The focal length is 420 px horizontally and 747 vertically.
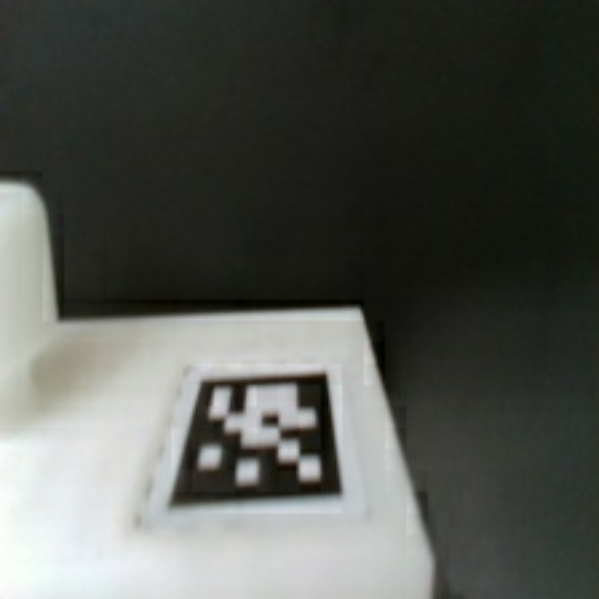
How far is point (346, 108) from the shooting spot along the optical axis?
84 mm

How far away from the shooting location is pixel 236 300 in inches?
3.50

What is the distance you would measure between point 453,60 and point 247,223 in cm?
4.5

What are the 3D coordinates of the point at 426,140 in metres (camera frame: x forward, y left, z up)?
(0.085, -0.025, 0.017)

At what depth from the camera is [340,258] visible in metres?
0.088

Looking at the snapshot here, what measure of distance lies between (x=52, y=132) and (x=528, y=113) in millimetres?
94

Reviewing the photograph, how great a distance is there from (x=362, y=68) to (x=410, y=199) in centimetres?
1.8

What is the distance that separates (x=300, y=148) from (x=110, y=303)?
43mm

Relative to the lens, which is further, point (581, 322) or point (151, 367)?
point (581, 322)

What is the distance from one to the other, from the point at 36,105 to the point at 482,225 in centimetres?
9.0

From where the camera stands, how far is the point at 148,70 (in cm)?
8.1

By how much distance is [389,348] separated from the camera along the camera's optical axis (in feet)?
0.300

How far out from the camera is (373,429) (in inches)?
2.29

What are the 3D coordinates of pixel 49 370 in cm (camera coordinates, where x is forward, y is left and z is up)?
(6.9, 4.2, -0.7)

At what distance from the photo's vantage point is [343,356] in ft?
0.234

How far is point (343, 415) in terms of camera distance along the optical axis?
60 millimetres

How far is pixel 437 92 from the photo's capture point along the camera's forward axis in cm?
8.4

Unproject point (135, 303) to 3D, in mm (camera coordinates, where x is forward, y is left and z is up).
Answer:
(88, 35, -1)

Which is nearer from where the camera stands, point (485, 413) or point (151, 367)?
point (151, 367)
